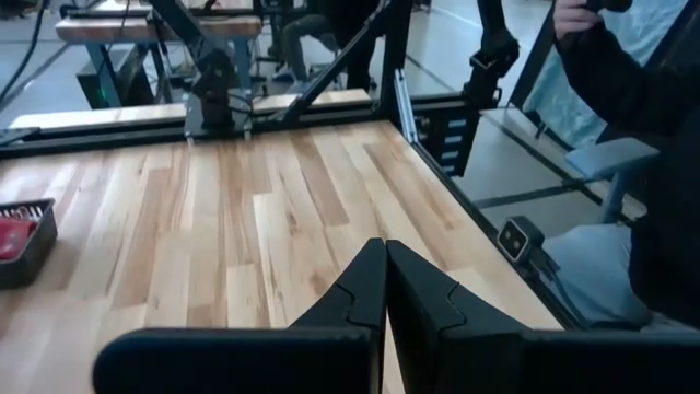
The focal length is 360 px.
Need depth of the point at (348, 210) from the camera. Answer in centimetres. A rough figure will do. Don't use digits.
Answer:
fifty-four centimetres
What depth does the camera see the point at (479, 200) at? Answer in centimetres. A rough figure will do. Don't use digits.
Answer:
one hundred ninety-nine centimetres
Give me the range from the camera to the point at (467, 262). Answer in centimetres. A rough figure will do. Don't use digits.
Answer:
forty-seven centimetres
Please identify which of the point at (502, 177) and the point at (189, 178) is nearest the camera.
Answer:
the point at (189, 178)
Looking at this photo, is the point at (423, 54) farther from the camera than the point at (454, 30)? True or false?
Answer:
false
